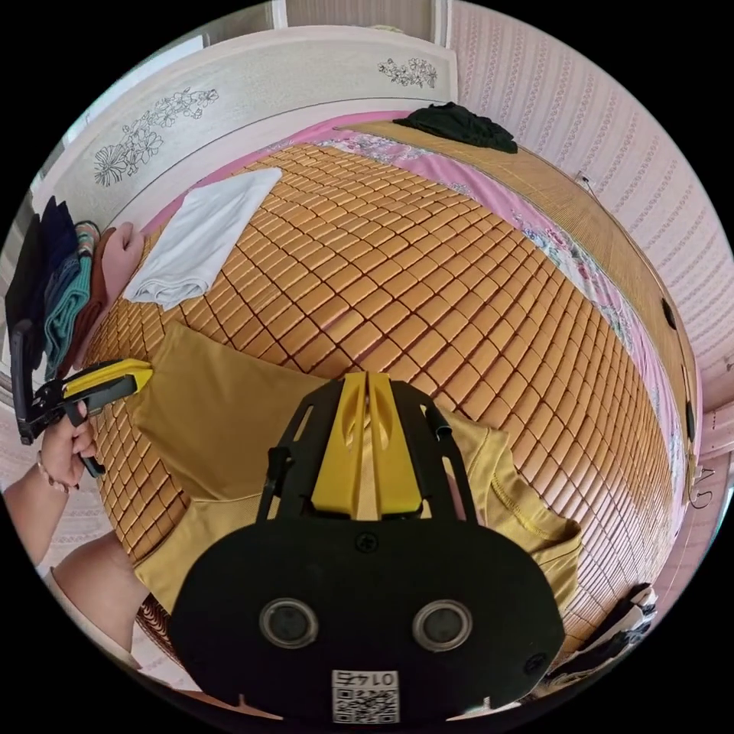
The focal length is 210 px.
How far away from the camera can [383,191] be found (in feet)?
0.895

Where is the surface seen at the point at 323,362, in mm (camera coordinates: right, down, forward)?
(-41, -11, 186)

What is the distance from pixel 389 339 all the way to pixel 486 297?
0.416ft

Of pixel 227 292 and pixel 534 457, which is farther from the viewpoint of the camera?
pixel 227 292

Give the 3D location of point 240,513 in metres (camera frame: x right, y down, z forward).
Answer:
(-0.113, 0.122, 0.145)

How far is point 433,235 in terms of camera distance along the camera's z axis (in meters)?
0.235

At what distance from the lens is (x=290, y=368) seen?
18.6cm

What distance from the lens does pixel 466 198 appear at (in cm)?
27.1

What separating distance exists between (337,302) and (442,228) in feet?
0.605

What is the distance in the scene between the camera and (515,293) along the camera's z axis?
0.214 meters

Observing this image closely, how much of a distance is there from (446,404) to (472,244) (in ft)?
0.723

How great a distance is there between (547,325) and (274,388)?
313mm

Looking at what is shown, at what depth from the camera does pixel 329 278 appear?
0.212 m

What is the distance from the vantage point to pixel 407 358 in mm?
188

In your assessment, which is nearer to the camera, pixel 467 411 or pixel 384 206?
pixel 467 411

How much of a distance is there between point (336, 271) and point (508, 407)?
22.3 centimetres

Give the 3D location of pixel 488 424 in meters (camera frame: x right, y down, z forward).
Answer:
(0.108, 0.045, 0.172)

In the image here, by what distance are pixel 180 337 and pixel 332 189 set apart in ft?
1.040

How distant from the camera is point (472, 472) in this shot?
0.157 metres

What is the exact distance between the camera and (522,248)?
242 mm
